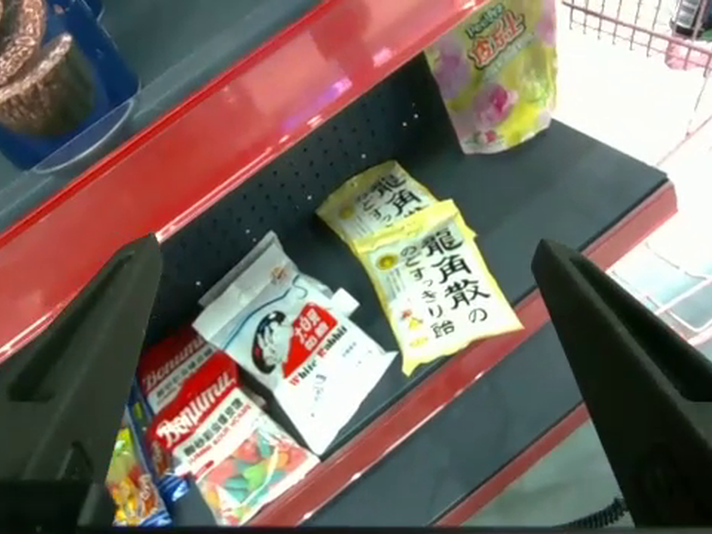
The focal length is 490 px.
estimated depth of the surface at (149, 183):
19.5 centimetres
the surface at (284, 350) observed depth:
54.5 centimetres
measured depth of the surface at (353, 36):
21.0 centimetres
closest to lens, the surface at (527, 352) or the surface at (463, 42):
The surface at (463, 42)
